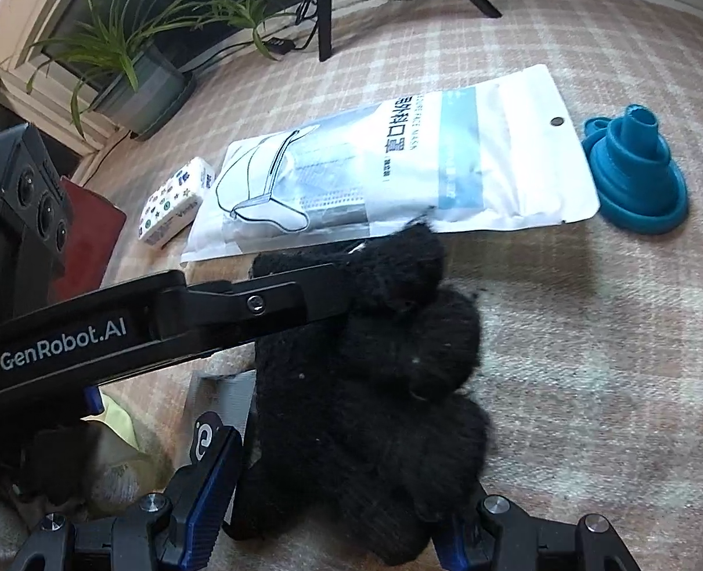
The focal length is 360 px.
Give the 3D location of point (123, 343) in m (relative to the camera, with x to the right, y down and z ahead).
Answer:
(-0.048, 0.011, 0.065)

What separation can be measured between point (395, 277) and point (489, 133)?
0.11 metres

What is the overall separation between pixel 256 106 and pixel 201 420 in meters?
0.30

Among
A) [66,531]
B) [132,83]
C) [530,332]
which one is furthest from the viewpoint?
[132,83]

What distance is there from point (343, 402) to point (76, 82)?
35.25 inches

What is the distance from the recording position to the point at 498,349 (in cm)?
13.4

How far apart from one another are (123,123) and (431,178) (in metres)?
0.53

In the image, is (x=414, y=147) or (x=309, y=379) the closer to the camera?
(x=309, y=379)

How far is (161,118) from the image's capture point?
454mm

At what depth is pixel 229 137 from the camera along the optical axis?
32.0 cm

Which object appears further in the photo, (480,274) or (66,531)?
(480,274)

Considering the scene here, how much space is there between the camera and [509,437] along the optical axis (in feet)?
0.38

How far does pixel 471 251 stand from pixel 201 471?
13.9 cm

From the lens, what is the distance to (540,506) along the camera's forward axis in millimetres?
99

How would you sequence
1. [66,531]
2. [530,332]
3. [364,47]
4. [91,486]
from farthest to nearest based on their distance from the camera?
[364,47], [530,332], [91,486], [66,531]

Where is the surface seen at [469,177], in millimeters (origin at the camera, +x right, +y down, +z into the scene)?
(51, -47, 145)

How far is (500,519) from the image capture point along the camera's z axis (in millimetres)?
66

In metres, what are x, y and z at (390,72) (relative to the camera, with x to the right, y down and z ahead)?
(0.034, -0.172, 0.251)

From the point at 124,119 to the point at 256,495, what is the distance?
561mm

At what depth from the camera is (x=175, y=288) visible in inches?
2.74

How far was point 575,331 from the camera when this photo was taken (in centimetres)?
12.2

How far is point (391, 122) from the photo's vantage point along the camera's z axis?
0.603ft

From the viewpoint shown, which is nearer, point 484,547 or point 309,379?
point 484,547
